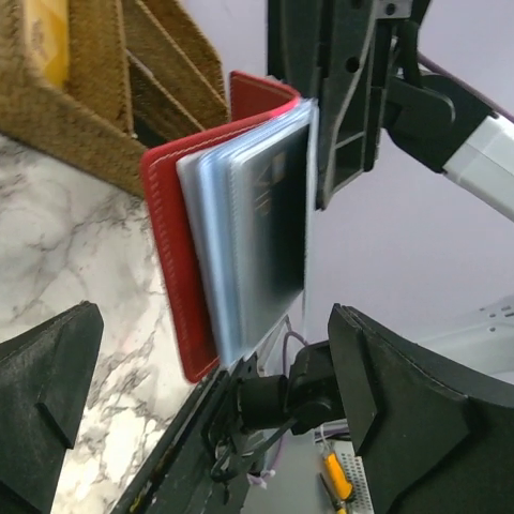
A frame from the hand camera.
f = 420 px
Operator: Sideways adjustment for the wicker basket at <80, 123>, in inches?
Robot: 4 in to the left
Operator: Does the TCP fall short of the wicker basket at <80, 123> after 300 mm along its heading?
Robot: nope
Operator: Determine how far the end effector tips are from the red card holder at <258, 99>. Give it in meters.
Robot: approximately 0.12 m
